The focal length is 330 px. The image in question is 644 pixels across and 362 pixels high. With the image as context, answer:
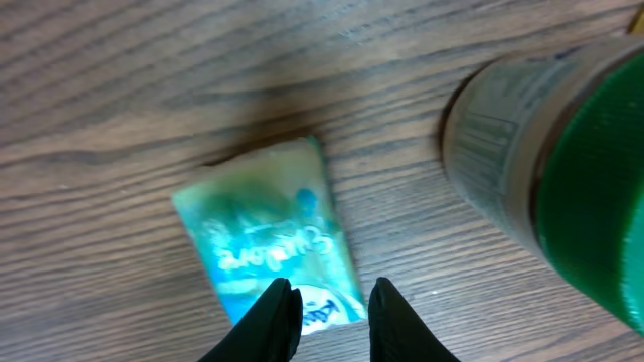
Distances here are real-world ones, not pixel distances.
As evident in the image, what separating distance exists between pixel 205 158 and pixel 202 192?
0.073 ft

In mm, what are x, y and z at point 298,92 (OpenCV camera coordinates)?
(-10, -35, 126)

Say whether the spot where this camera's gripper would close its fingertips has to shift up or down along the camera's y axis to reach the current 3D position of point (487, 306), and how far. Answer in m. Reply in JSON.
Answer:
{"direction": "down", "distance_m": 0.028}

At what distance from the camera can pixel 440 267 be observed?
0.153m

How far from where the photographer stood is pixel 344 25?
120 millimetres

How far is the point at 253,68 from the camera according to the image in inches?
4.85

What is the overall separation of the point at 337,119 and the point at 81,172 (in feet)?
0.350

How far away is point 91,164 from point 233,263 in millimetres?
73

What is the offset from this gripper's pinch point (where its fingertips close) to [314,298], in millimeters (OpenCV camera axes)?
(-2, 11, 29)

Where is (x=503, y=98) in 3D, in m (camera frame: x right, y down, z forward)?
(0.053, -0.025, 0.096)

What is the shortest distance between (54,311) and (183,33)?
5.51 inches

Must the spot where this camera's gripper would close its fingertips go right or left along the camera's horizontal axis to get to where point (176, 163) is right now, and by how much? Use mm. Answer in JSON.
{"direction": "left", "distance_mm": 59}

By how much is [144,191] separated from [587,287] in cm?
14.8

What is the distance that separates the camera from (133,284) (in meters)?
0.148

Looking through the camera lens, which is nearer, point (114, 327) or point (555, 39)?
point (555, 39)

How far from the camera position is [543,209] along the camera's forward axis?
7.3cm

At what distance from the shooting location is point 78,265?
0.144 meters

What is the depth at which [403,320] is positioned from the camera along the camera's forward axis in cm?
6.8

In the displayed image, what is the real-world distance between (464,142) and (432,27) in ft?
0.152

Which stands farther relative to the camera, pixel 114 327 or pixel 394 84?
pixel 114 327

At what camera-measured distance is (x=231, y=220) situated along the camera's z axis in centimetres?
11.5

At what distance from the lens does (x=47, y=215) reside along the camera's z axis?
13.7cm

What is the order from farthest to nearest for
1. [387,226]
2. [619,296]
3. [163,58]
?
[387,226] > [163,58] > [619,296]

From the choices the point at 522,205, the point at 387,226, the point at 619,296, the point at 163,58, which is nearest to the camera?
the point at 619,296

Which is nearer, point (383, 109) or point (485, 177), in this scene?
point (485, 177)

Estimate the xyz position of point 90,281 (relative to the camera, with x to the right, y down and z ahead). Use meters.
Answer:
(-0.106, 0.045, 0.147)

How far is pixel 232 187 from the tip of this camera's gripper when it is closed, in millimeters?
47
